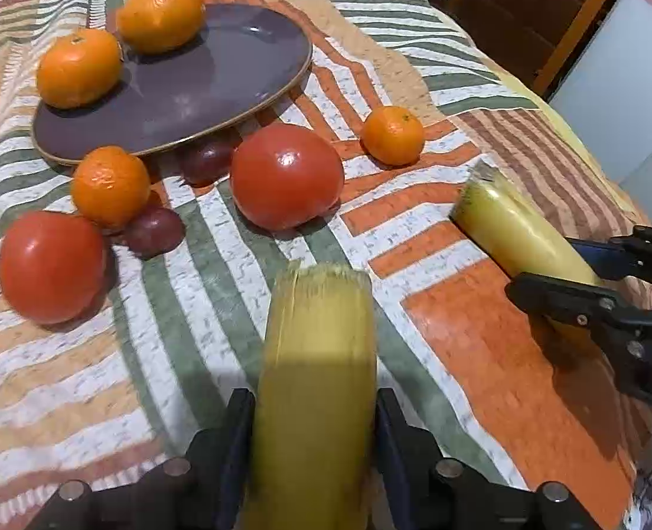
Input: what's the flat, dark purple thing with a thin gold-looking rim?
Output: it's a plate.
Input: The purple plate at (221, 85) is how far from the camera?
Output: 7.9 inches
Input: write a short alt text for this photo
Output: robot grippers hold yellowish stalk-like pieces over a striped cloth scattered with fruit and a dark plate.
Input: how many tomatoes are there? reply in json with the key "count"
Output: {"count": 2}
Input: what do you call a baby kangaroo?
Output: a joey
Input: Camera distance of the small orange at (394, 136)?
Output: 6.9 inches
